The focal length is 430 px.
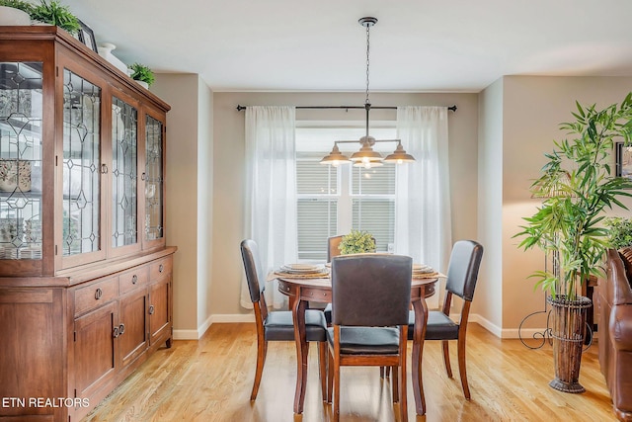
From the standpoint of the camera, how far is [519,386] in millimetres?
3156

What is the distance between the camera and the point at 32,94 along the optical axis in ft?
7.67

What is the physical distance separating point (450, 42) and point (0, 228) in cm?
333

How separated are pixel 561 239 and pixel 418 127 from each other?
207cm

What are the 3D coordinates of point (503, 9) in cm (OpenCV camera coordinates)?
(126, -135, 291)

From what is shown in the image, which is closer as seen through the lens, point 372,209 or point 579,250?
point 579,250

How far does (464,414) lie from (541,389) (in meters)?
0.79

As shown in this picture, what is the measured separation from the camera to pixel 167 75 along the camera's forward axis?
4.32 metres

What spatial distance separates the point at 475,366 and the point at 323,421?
1.60m

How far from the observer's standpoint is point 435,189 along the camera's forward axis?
4801 millimetres

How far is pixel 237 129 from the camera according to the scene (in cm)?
488

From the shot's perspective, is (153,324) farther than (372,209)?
No

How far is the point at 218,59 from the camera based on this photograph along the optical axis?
154 inches

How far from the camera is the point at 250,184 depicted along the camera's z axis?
4844mm

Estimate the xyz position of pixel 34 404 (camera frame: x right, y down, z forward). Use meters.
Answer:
(-1.51, 1.04, 2.32)

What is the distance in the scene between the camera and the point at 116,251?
305cm

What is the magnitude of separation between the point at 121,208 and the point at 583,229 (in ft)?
10.9

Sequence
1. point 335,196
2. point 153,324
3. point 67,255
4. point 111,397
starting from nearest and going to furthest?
point 67,255
point 111,397
point 153,324
point 335,196

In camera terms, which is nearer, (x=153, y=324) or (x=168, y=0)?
(x=168, y=0)

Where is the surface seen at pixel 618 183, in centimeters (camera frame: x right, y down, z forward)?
(207, -19, 296)

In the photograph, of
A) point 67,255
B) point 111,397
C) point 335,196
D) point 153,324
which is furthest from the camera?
point 335,196

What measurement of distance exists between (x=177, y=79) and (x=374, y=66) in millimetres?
1955

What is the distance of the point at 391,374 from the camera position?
9.73 ft
